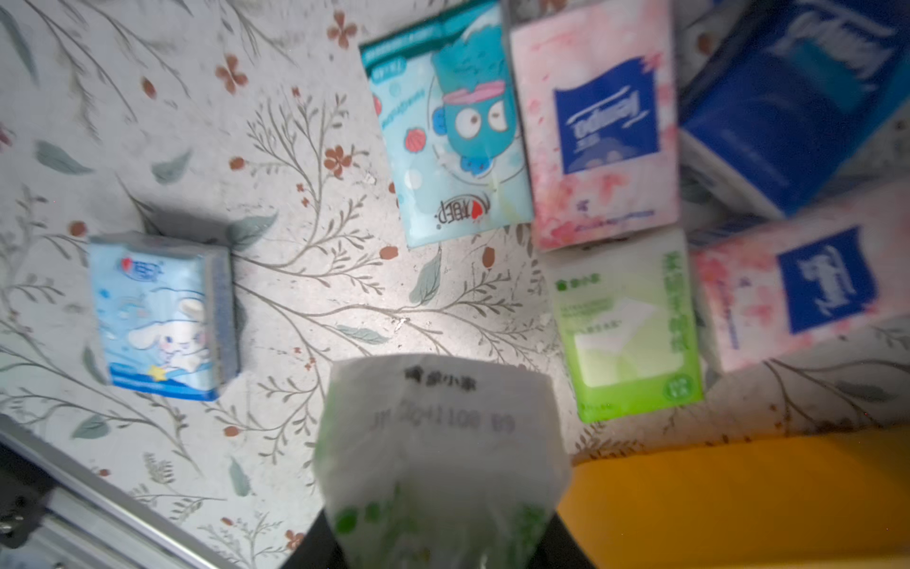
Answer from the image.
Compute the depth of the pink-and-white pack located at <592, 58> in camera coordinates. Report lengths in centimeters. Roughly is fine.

11 cm

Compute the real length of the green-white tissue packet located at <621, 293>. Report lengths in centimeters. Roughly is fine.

7 cm

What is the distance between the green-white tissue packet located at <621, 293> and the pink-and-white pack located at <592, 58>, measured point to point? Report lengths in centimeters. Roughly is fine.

8 cm

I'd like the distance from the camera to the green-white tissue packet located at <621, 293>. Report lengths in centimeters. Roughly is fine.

13 cm

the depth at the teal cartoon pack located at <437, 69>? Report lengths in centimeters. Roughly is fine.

11 cm

